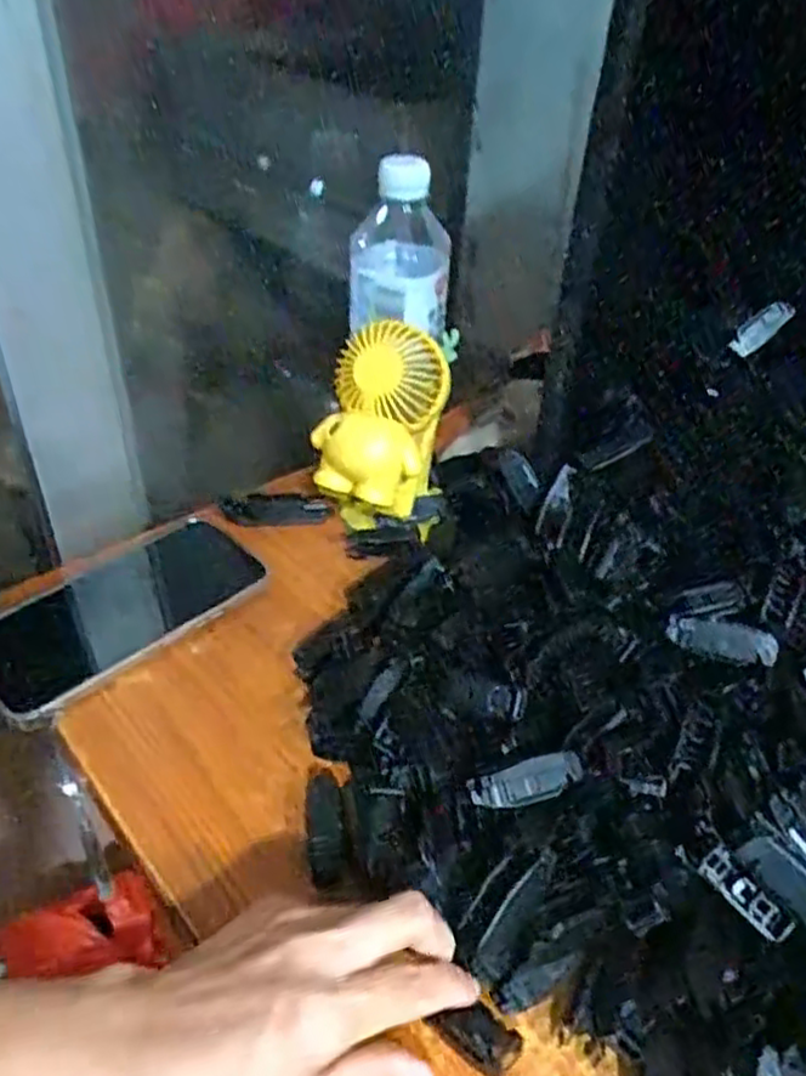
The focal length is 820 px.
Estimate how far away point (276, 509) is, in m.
0.551
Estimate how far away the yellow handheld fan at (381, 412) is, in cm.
50.3
